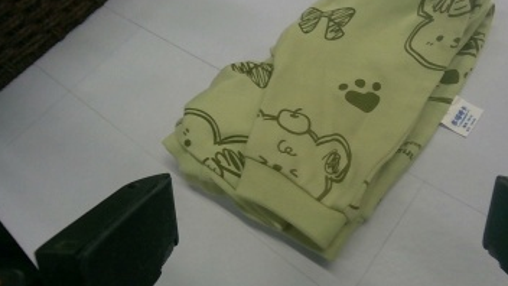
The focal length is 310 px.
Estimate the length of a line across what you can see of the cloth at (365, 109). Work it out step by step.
Physical span: about 12.8 cm
Opposite edges: (278, 41), (419, 151)
Span in pixels = sqrt((419 - 278)^2 + (151 - 41)^2) = 179 px
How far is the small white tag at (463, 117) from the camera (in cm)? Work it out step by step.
Physical span: about 2.0 cm
Opposite edges: (449, 110), (476, 124)
Span in pixels = sqrt((476 - 449)^2 + (124 - 110)^2) = 30 px
Distance = focal length * physical span / span in pixels = 310 * 2.0 / 30 = 20.7 cm
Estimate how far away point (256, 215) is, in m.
0.192
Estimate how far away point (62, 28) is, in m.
0.314
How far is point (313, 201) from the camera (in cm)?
17.8
